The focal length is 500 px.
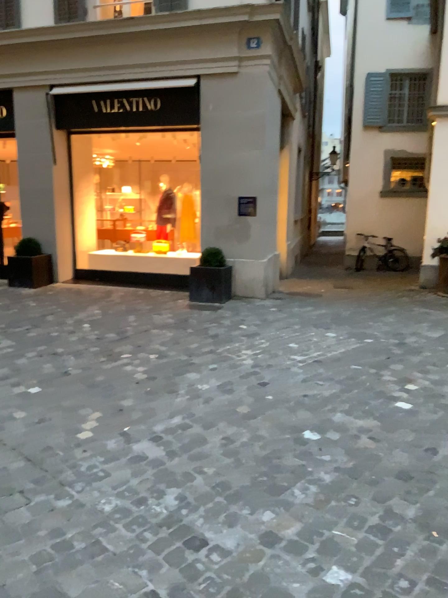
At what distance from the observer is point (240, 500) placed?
2275mm

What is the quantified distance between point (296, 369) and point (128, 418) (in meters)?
1.54

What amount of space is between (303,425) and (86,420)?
134cm

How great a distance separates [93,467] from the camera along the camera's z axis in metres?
2.56

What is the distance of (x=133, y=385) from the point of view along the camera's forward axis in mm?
3707

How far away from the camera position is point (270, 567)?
1865 millimetres

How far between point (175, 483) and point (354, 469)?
91 centimetres

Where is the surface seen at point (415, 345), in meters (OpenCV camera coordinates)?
(1.88, 0.52, 4.86)

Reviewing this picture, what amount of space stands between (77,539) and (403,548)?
51.2 inches

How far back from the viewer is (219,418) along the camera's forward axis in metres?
3.16

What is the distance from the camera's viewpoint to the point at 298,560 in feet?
6.23

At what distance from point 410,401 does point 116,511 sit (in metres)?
2.14

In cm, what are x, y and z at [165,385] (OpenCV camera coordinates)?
(-43, 69, 371)

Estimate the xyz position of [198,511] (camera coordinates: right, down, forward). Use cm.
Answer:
(-11, 96, 219)

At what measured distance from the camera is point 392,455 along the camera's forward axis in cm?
268

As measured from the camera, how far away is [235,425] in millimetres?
3053

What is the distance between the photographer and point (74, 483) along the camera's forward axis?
2.42 meters
